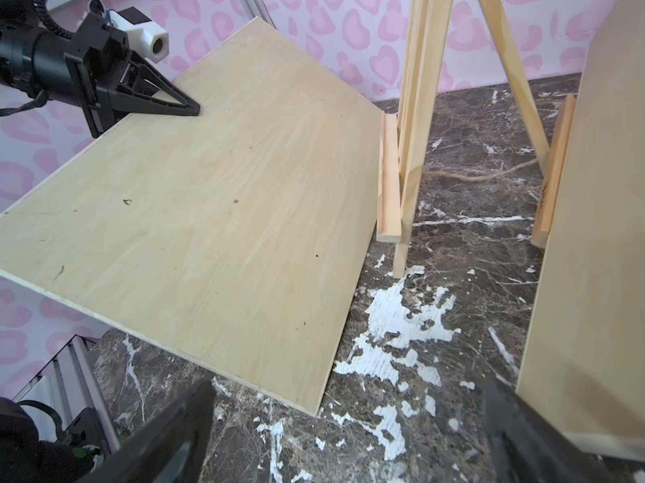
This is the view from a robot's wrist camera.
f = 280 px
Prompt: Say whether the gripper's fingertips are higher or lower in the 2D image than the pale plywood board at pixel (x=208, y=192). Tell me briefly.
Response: The gripper's fingertips are lower in the 2D image.

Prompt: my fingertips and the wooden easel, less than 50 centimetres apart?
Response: yes

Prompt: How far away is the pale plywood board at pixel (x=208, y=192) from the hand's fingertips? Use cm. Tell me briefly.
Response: 25.7 centimetres.

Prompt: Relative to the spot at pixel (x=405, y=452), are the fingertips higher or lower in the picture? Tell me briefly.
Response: The fingertips are higher in the picture.

